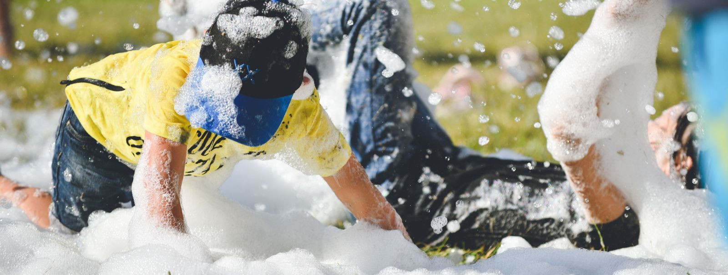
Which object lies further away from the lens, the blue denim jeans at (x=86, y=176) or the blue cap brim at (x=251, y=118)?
The blue denim jeans
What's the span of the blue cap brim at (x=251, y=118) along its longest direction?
About 14.4 centimeters
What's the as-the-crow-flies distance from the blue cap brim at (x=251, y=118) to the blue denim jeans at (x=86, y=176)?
About 56.6 centimeters
